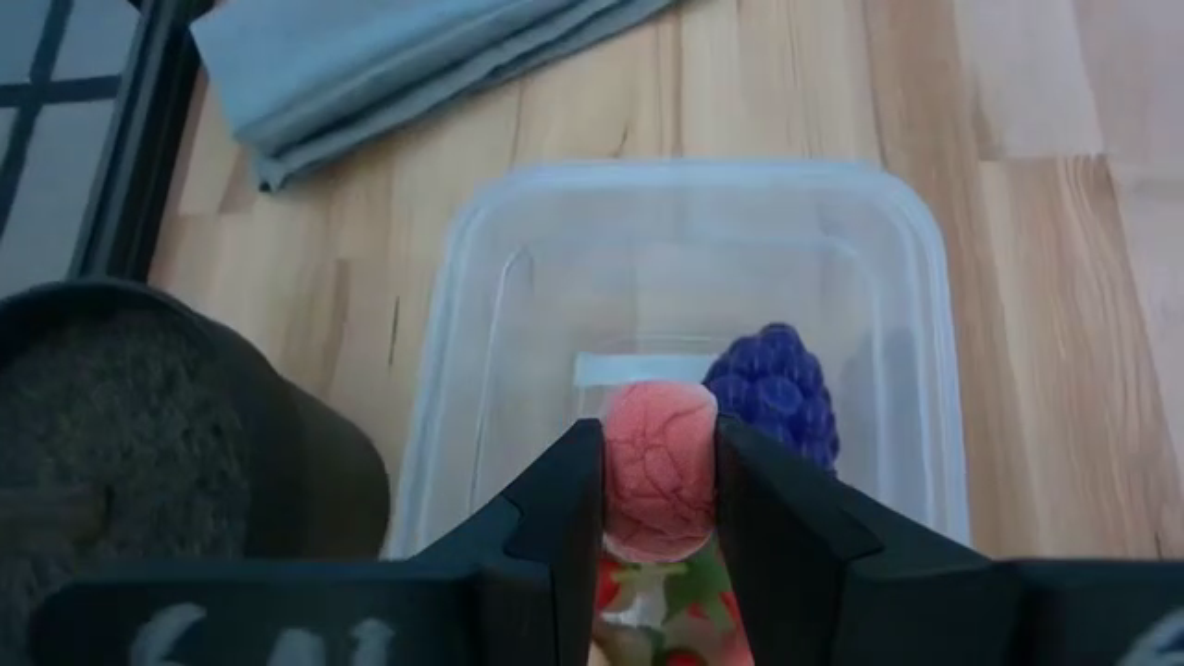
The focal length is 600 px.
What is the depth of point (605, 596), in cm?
18.0
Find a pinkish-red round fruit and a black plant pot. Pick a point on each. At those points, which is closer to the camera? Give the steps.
Pinkish-red round fruit: at (661, 454), depth ≈ 9.8 cm
Black plant pot: at (148, 426), depth ≈ 16.1 cm
Compare the depths: 9.8 < 16.1
Answer: pinkish-red round fruit
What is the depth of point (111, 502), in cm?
15.6
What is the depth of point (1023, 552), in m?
0.19
